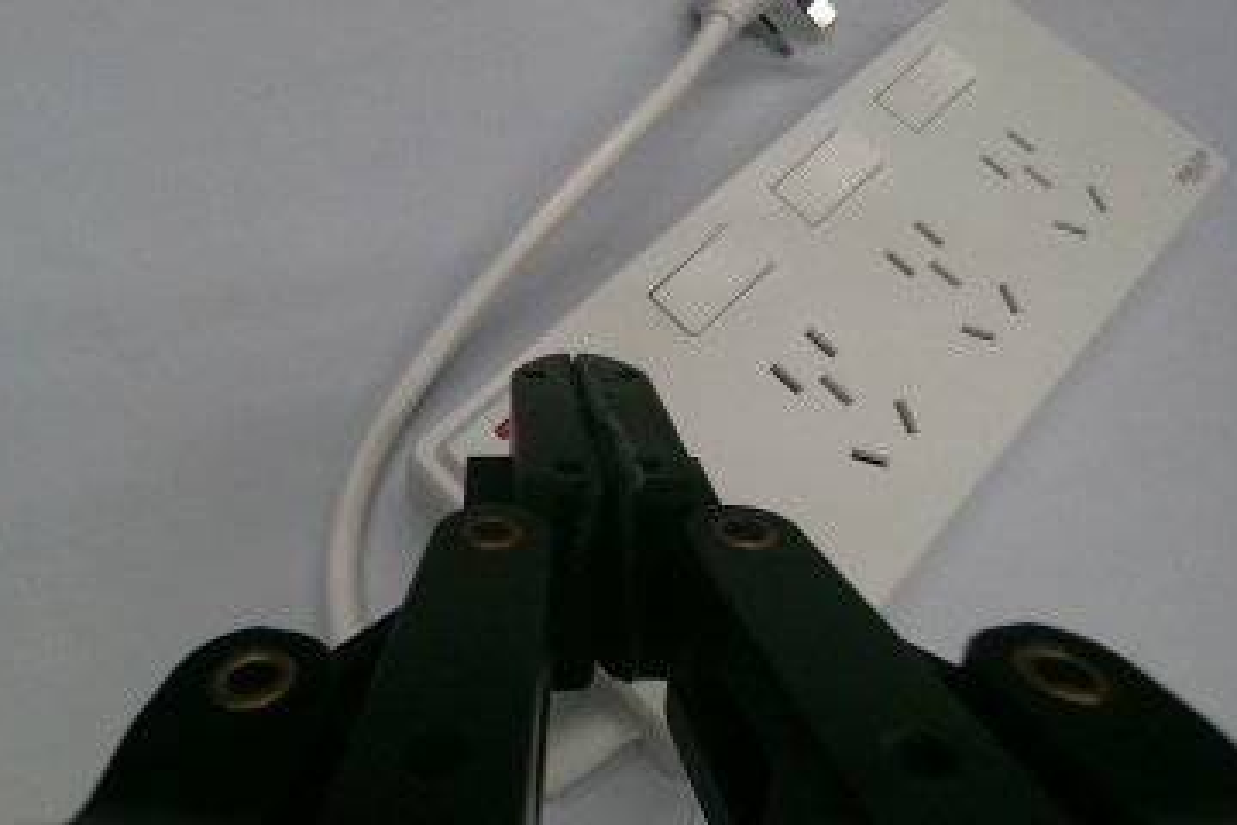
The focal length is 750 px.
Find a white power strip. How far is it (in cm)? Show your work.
Location: (857, 314)
Edge pixels: (750, 163), (1042, 393)
Apparent size = √((1042 - 750)² + (393 - 163)²) = 372 px
True size ≈ 8.2 cm
Distance = focal length · true size / apparent size = 750 · 8.2 / 372 = 16.5 cm
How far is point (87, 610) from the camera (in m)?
0.15
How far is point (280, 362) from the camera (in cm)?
17.2
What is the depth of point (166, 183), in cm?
18.6
